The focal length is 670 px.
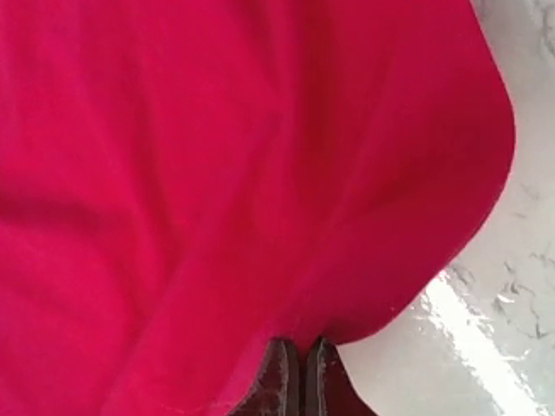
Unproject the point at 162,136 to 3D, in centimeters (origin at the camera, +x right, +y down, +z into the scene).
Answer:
(-4.5, -2.8, 26.9)

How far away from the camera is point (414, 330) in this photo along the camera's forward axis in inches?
9.37

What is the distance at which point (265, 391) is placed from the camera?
10.8cm

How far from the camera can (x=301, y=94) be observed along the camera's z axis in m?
0.23

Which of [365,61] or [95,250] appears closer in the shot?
[365,61]

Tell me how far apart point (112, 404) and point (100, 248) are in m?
0.08

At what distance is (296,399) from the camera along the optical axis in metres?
0.10

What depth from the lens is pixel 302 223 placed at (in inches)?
9.71

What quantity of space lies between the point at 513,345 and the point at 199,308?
0.13 meters

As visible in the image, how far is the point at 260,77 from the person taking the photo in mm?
242

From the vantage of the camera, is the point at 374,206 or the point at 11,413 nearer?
the point at 374,206

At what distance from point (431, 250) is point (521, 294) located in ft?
0.12

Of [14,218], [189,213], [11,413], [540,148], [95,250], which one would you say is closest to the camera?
[540,148]

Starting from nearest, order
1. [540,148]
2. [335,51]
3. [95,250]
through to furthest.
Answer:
[540,148], [335,51], [95,250]

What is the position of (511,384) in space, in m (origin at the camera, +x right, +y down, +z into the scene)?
(0.082, 0.062, 0.224)

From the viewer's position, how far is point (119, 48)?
26.9 cm

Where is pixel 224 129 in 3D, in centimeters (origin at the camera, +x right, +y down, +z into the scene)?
(-1.9, -2.9, 25.5)

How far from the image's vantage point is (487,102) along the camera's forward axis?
20.2 cm

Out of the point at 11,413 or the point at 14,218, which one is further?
the point at 11,413

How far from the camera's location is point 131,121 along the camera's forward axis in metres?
0.27

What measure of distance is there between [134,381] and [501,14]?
217 millimetres

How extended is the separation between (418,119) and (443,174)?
0.061ft

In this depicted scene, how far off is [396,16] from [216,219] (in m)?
0.10
